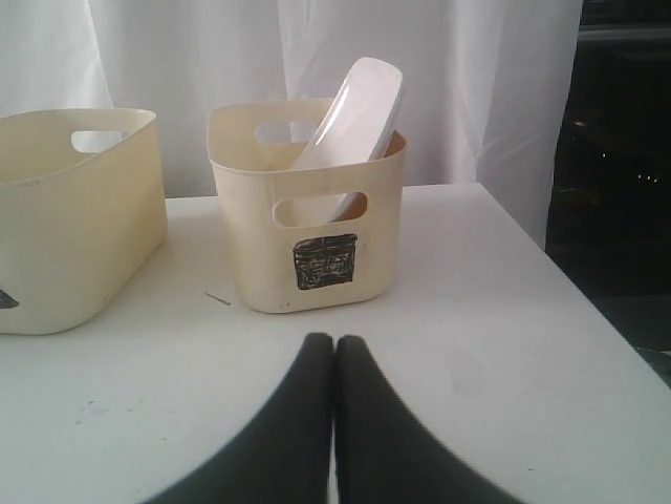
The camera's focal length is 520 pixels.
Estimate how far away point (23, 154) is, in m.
0.582
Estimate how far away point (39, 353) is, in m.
0.436
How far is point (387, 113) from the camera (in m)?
0.409
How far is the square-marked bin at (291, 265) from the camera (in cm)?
43.6
